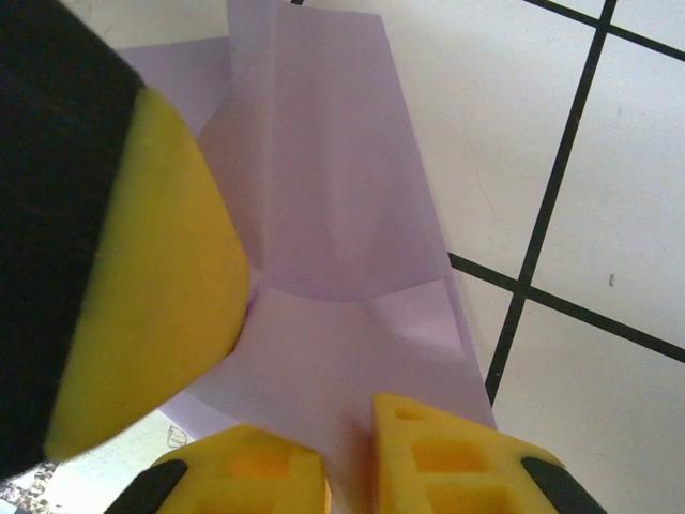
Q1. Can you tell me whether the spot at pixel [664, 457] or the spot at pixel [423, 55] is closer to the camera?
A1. The spot at pixel [664, 457]

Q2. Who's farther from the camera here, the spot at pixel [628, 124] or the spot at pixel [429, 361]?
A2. The spot at pixel [628, 124]

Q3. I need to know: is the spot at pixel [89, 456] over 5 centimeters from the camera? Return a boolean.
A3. True

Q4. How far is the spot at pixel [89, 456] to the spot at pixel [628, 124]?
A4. 18.8 centimeters

